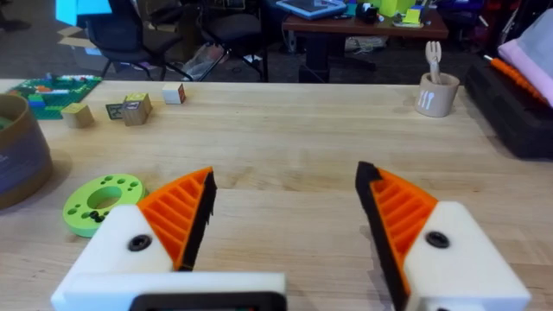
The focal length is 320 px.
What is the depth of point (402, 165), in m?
0.454
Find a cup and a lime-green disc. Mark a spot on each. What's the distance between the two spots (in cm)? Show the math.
Cup: at (432, 94), depth ≈ 53.9 cm
Lime-green disc: at (102, 199), depth ≈ 39.6 cm
Gap across the image ≈ 50.8 cm
Depth gap = 53.9 - 39.6 = 14.3 cm
Distance = √(gap across the image² + depth gap²) = √(50.8² + 14.3²) = 52.8 cm
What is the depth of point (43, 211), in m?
0.392
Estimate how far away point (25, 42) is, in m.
3.139
